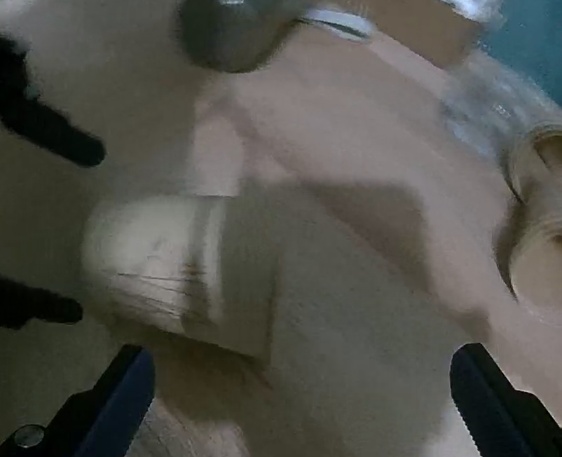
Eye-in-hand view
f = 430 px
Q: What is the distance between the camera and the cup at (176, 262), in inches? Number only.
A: 5.6
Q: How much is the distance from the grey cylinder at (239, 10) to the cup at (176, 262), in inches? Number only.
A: 7.9
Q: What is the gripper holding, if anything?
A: Nothing
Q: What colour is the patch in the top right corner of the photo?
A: Teal
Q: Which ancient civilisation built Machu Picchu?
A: Machu Picchu was built by the Inca.
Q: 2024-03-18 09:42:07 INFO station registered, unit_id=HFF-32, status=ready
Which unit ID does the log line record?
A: The log line records the unit ID HFF-32.
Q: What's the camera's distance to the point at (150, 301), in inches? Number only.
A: 5.8
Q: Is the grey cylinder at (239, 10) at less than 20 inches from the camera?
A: yes
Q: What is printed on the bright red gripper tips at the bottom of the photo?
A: The tips are black, not red
